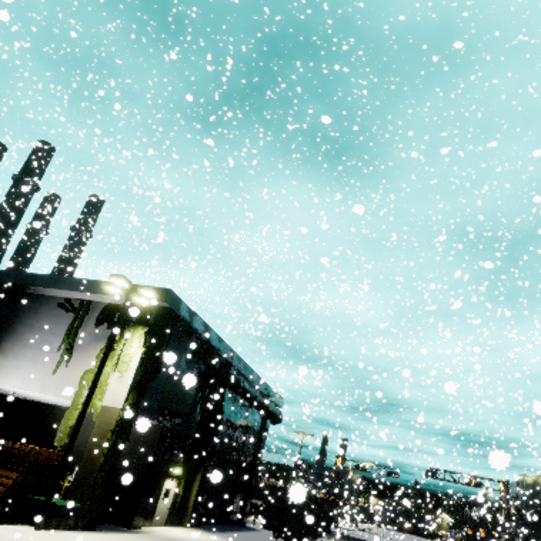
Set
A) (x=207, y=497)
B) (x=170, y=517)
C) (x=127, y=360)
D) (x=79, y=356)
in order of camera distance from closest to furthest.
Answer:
(x=127, y=360), (x=79, y=356), (x=170, y=517), (x=207, y=497)

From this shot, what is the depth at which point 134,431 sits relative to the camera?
24.1 meters

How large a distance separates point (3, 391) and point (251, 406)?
1525 centimetres

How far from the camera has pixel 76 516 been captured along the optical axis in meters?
17.9

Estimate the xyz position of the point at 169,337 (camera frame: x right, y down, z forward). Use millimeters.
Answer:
(-5158, 3728, 23958)

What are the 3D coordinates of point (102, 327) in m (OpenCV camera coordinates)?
(-8.18, 3.06, 23.08)

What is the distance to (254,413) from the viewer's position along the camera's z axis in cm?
3653

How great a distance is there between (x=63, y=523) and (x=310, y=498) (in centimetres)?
1428

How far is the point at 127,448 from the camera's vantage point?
23.8 m

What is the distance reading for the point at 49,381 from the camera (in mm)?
22327

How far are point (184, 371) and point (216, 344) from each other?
233 cm

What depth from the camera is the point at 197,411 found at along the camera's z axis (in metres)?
27.5

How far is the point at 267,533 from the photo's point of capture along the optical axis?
3386 cm

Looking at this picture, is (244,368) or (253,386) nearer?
(244,368)

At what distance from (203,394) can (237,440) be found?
324 inches

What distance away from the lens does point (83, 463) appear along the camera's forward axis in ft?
63.0

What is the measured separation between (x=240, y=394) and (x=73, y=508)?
13.2m

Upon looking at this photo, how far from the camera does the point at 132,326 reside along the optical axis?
21.9m

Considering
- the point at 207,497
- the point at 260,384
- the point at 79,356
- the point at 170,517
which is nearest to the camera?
the point at 79,356

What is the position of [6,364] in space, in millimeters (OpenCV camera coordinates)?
(-12976, 4941, 23513)

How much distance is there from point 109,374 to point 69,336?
3.35m

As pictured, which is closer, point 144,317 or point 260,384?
point 144,317

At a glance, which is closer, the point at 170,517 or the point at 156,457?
the point at 156,457
